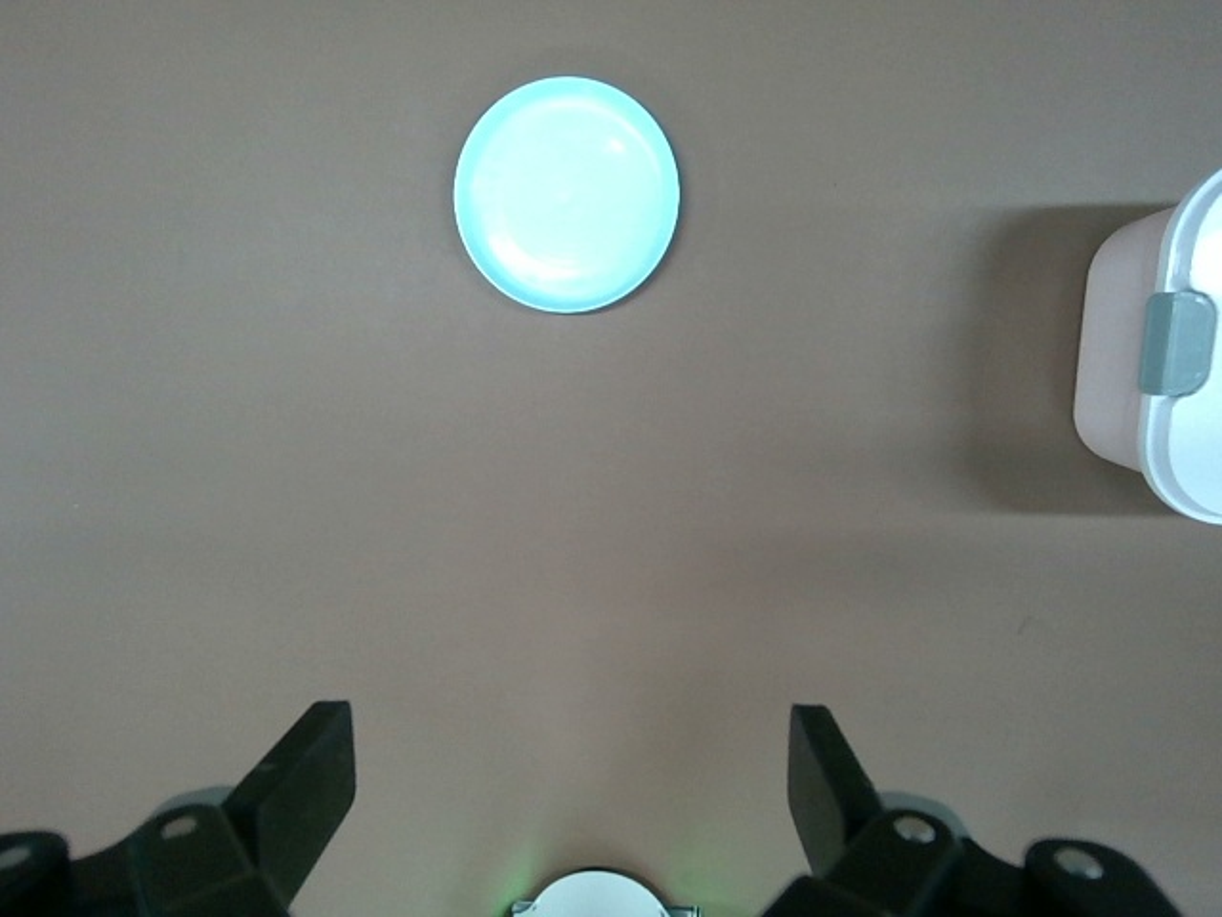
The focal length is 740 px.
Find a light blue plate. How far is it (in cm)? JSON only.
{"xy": [566, 180], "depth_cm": 61.2}
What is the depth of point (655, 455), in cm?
65.4
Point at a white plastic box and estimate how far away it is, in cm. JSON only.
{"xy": [1148, 402], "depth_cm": 48.3}
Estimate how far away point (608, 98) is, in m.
0.59
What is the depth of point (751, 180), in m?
0.61
